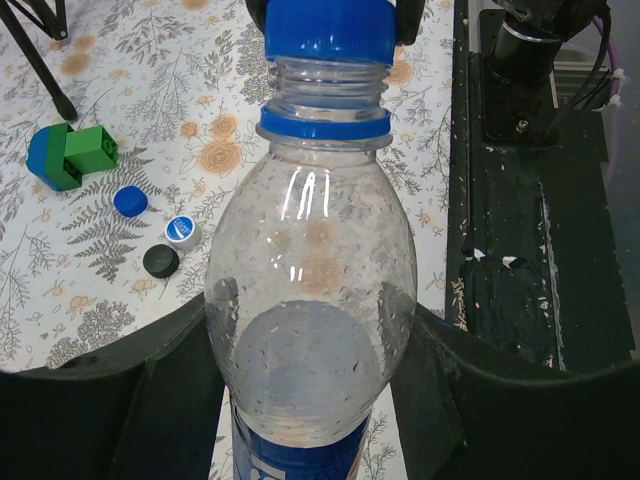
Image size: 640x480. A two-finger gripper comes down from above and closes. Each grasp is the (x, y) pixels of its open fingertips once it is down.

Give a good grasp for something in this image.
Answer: [[35, 185], [118, 168]]

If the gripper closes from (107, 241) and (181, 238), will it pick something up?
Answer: No

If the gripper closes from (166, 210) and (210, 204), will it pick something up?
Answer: No

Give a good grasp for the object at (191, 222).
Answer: [[162, 252], [207, 218]]

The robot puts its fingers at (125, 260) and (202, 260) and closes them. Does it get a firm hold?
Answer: Yes

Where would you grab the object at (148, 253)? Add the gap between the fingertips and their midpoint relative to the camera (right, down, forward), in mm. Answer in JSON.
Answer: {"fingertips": [[128, 264], [197, 259]], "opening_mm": 66, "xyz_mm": [-138, 17, 362]}

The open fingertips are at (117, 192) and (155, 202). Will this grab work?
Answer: Yes

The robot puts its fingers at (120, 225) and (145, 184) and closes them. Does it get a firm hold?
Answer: Yes

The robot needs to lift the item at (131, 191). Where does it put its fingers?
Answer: [[111, 219], [152, 186]]

